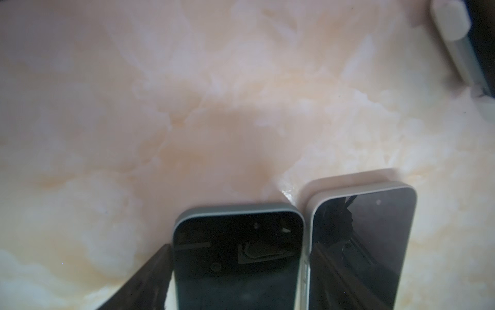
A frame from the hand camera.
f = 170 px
Query: In standard pixel coordinates, does the white-edged flat phone @ (x=362, y=246) have a smaller x-coordinate than the grey-green-edged flat phone @ (x=238, y=258)?
A) no B) yes
Result: A)
Query: If the two objects switched spots, which would shift right in the camera's view, the grey-green-edged flat phone @ (x=238, y=258) or the white-edged flat phone @ (x=362, y=246)?
A) the grey-green-edged flat phone B) the white-edged flat phone
Result: A)
